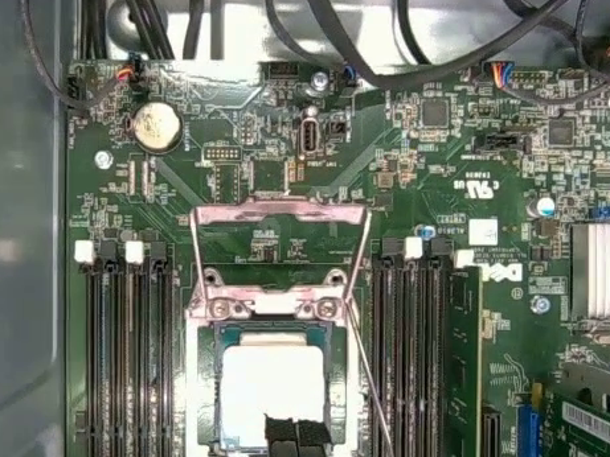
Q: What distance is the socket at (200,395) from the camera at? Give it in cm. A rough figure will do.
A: roughly 23 centimeters
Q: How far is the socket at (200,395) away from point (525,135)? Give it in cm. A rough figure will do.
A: roughly 19 centimeters
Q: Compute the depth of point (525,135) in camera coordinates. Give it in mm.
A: roughly 248 millimeters
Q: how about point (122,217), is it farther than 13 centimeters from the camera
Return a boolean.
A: true
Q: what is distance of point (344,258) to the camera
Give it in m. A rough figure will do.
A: roughly 0.24 meters
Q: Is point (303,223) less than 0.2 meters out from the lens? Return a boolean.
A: false
